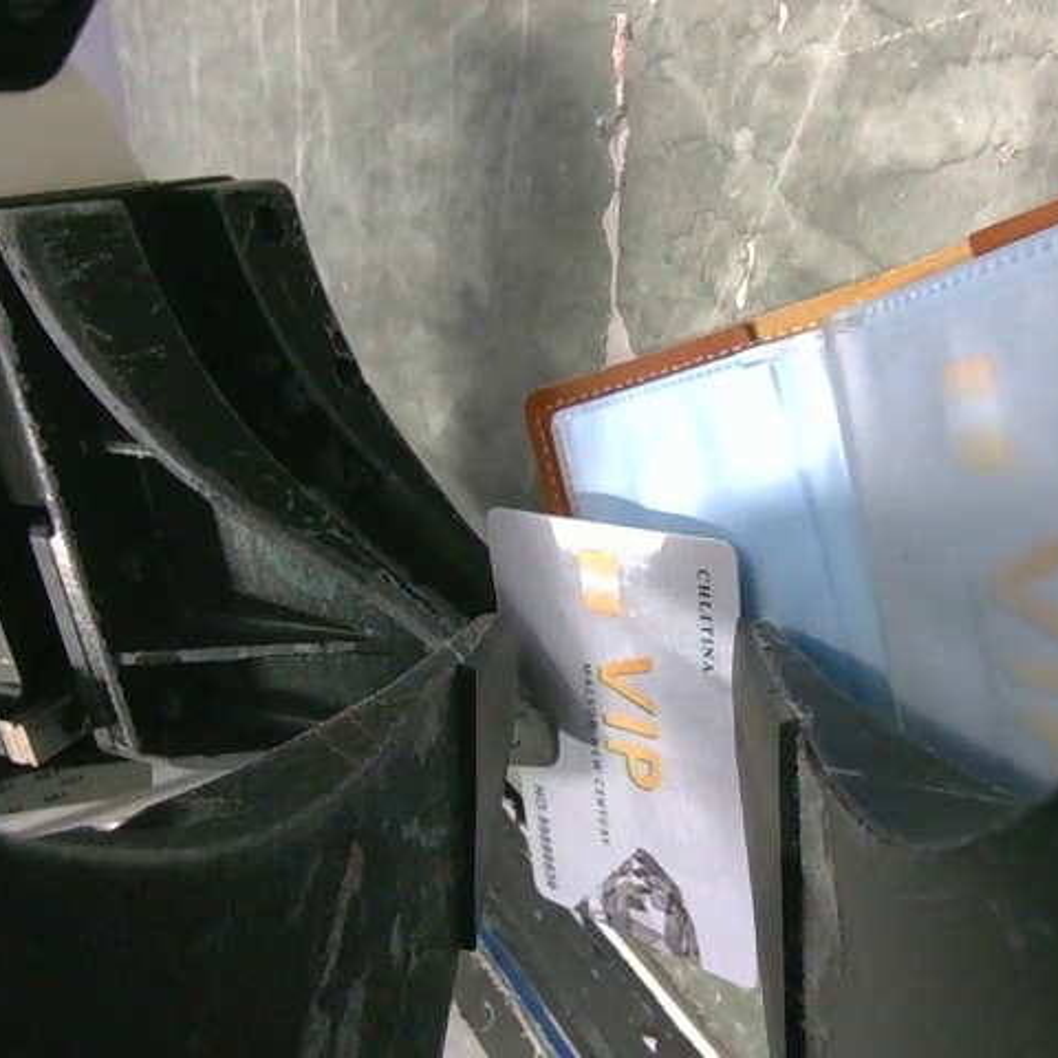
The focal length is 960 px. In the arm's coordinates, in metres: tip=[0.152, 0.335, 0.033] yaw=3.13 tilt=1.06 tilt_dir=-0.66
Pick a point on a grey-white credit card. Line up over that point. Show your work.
Grey-white credit card: pixel (620, 596)
Where the gripper would land: (694, 624)
Offset right in the picture ≈ -0.017 m
Offset up in the picture ≈ 0.000 m
Picture right, in the arm's axes = (cos(yaw), sin(yaw)) = (cos(3.13), sin(3.13)) = (-1.000, 0.012)
Picture up, in the arm's axes = (-sin(yaw), cos(yaw)) = (-0.012, -1.000)
Move = offset right × picture right + offset up × picture up = -0.017 × (-1.000, 0.012) + 0.000 × (-0.012, -1.000) = (0.017, 0.000) m
Goal = tip + move = (0.152, 0.335) + (0.017, 0.000) = (0.169, 0.335) m
Distance to move = √(0.017² + 0.000²) = 0.017 m
Lined up to begin with (within 0.02 m)? 0.017 < 0.02, so yes
